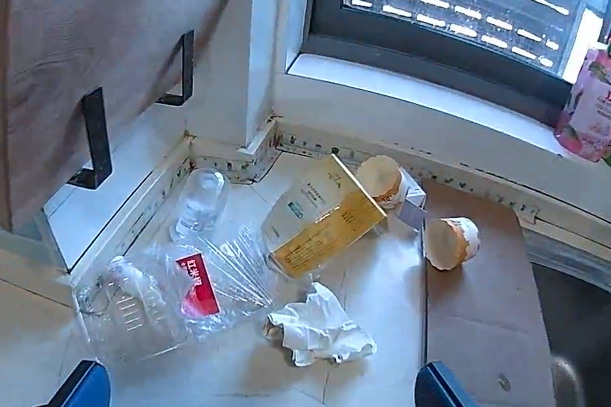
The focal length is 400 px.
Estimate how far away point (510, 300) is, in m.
0.394
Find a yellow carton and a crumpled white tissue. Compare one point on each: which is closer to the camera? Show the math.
Yellow carton: at (324, 227), depth ≈ 38.5 cm
Crumpled white tissue: at (319, 330), depth ≈ 34.3 cm
Depths: 34.3 < 38.5
Closer: crumpled white tissue
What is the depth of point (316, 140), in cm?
56.7
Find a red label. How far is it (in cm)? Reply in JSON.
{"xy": [199, 286], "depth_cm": 36.4}
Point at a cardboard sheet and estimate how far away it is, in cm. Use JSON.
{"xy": [486, 330], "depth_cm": 36.5}
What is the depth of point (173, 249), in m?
0.394
